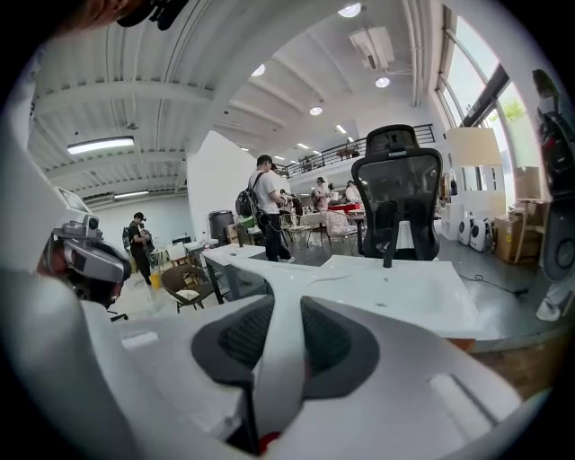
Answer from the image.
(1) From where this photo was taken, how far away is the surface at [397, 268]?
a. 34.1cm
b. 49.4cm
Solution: b
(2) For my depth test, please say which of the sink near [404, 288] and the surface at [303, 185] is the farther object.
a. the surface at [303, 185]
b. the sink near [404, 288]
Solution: a
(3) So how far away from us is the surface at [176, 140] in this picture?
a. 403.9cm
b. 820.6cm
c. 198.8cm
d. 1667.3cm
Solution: c
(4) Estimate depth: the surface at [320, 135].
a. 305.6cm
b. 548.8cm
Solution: b
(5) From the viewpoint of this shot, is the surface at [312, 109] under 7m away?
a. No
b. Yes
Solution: b
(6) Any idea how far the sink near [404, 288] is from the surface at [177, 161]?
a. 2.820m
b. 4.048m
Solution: b
